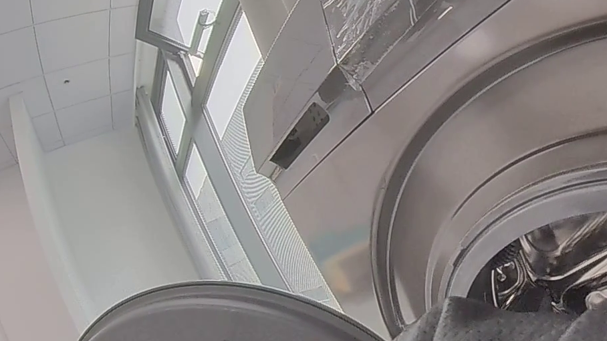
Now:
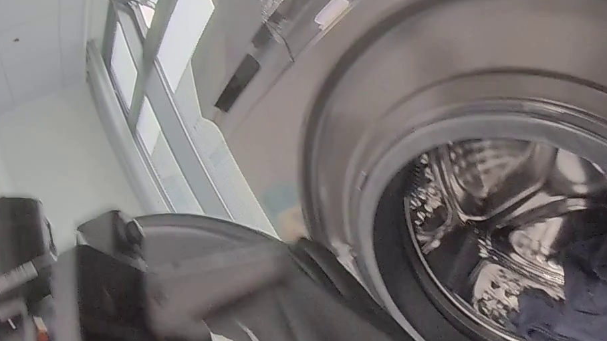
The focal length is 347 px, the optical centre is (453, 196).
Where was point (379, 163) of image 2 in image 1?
[480, 235]
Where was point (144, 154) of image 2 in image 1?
[190, 197]
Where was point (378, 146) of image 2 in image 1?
[479, 215]
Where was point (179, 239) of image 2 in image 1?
[229, 313]
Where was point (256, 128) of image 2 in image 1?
[320, 187]
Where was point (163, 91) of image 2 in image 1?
[211, 138]
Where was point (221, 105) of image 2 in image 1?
[279, 160]
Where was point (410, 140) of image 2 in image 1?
[526, 209]
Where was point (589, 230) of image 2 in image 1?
out of view
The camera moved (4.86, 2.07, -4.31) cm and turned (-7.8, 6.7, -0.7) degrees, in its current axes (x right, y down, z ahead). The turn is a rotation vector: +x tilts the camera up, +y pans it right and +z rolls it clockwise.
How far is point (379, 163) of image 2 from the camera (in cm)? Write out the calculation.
Match in image 1: (480, 235)
Lens distortion: small
With the camera's turn undone = (480, 235) rotated by (7.8, -6.7, 0.7) degrees = (439, 188)
Parallax in x = 439 - 379 = 60 px
Pixels from centre = 439 - 453 = -14 px
Depth = (focal length × move right - pixels from centre × move ahead) / parallax = (347 × 4.86 - (-14) × (-4.31)) / 60 = (1686.42 - 60.34) / 60 = 1626.08 / 60 = 27.1 cm
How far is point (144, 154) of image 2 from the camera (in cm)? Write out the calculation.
Match in image 1: (190, 197)
Lens distortion: too large to triangulate
Depth by eye ≈ 268.8 cm
